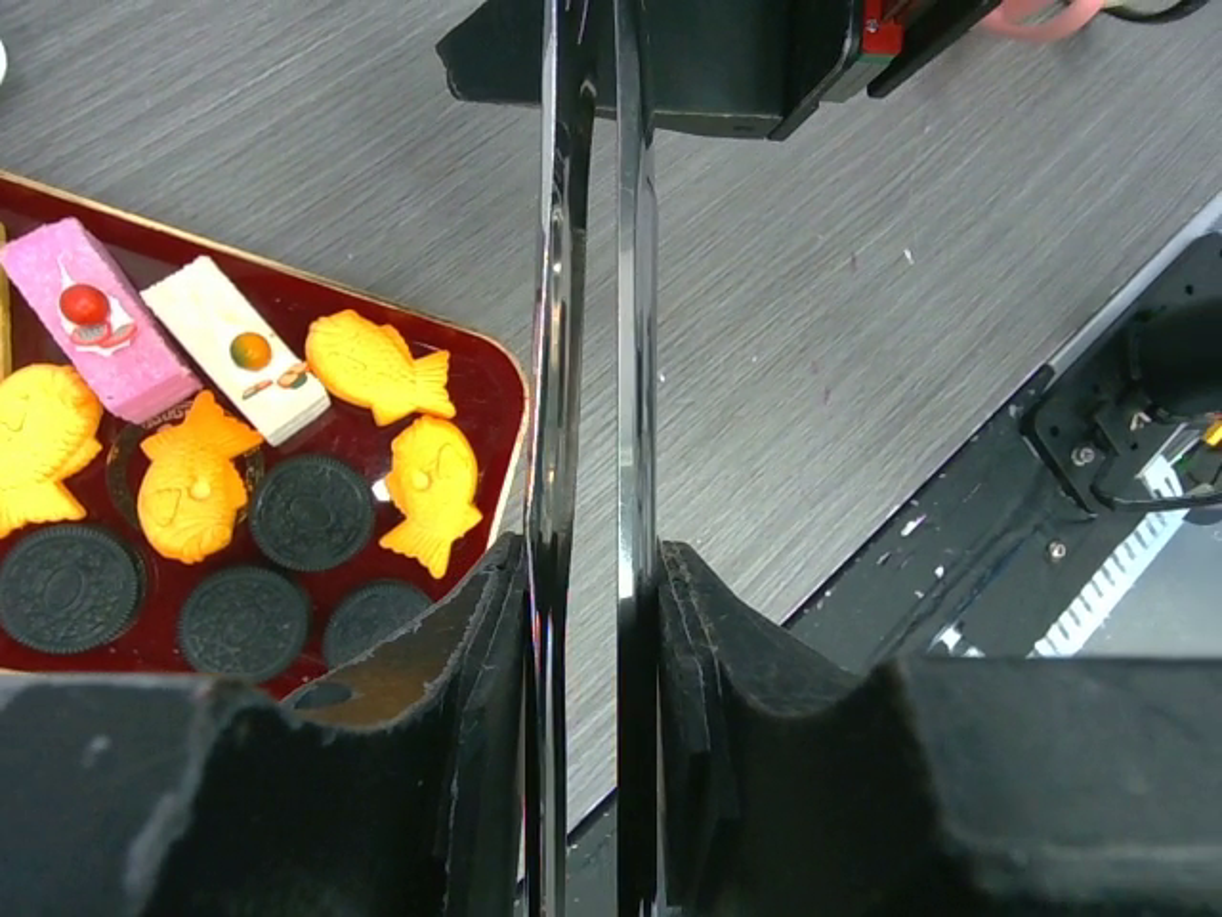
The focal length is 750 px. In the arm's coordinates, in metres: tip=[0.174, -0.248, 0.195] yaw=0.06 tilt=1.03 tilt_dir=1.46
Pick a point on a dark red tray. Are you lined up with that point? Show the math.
Dark red tray: at (485, 377)
Where the gripper would land, going straight down: (481, 558)
Error right in the image ≈ -0.001 m
Error up in the image ≈ 0.076 m
Image right, in the arm's axes = (cos(yaw), sin(yaw)) = (cos(0.06), sin(0.06)) = (0.998, 0.060)
Image up, in the arm's axes = (-sin(yaw), cos(yaw)) = (-0.060, 0.998)
Move = error right × image right + error up × image up = -0.001 × (0.998, 0.060) + 0.076 × (-0.060, 0.998) = (-0.006, 0.076) m
Target = tip + move = (0.174, -0.248) + (-0.006, 0.076) = (0.168, -0.172) m
Distance to move = √((-0.006)² + 0.076²) = 0.076 m
Lined up (within 0.02 m)? 0.076 ≥ 0.02, so no
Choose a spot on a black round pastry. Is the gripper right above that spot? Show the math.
Black round pastry: at (69, 577)
Where the gripper would land, going straight down: (481, 558)
Error right in the image ≈ -0.147 m
Error up in the image ≈ -0.007 m
Image right, in the arm's axes = (cos(yaw), sin(yaw)) = (cos(0.06), sin(0.06)) = (0.998, 0.060)
Image up, in the arm's axes = (-sin(yaw), cos(yaw)) = (-0.060, 0.998)
Move = error right × image right + error up × image up = -0.147 × (0.998, 0.060) + (-0.007) × (-0.060, 0.998) = (-0.146, -0.016) m
Target = tip + move = (0.174, -0.248) + (-0.146, -0.016) = (0.028, -0.264) m
Distance to move = √((-0.146)² + (-0.016)²) = 0.147 m
Lined up (within 0.02 m)? 0.147 ≥ 0.02, so no
